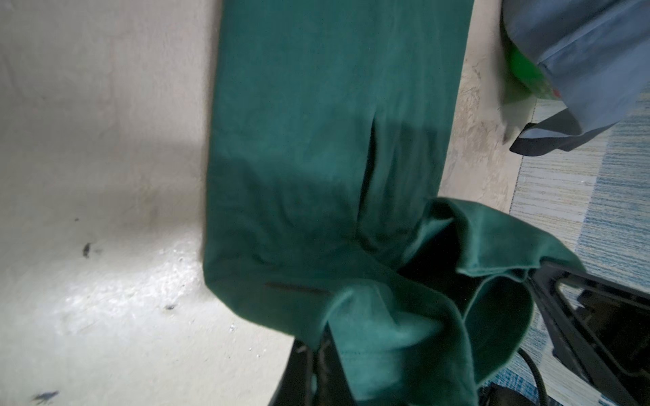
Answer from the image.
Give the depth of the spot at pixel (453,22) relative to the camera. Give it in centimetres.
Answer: Roughly 21.4 centimetres.
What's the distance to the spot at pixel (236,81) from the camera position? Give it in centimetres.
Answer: The camera is 11.5 centimetres from the spot at pixel (236,81).
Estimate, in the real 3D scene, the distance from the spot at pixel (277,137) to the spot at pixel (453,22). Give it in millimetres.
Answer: roughly 215 millimetres
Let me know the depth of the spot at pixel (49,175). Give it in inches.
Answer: The spot at pixel (49,175) sits about 3.5 inches away.
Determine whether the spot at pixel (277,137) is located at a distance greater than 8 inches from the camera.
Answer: no
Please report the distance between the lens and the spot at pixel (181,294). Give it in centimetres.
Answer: Looks like 12.7 centimetres.
